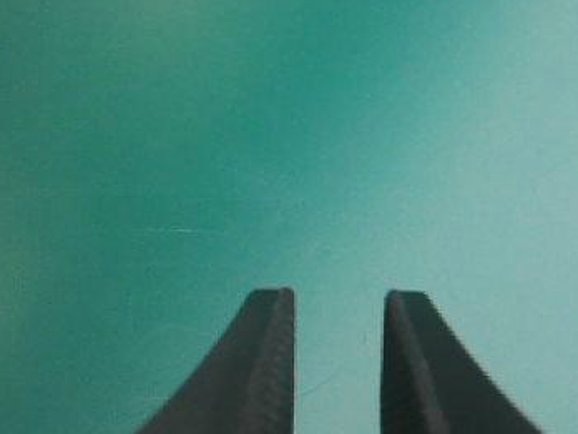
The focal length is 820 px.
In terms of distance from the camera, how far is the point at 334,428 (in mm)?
316

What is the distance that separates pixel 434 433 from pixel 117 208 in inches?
11.23

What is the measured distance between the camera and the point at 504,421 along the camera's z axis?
86 millimetres

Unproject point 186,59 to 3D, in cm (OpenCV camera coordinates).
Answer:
(-4.8, -7.4, 38.0)

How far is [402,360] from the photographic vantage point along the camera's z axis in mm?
100

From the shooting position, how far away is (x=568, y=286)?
13.30 inches

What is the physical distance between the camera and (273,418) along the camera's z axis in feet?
0.32

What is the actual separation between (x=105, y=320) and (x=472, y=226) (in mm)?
155

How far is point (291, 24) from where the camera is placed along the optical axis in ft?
1.27

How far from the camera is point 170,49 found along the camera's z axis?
382 mm

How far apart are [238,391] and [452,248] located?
26.2 cm

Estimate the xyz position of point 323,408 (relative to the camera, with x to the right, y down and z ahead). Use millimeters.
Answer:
(13, 72, 320)

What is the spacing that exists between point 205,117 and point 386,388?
0.881 ft

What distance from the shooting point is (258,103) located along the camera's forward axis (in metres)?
0.37

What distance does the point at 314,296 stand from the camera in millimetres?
336

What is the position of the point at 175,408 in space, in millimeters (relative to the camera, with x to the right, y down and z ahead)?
(-12, 20, 89)

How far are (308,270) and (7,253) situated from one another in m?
0.12
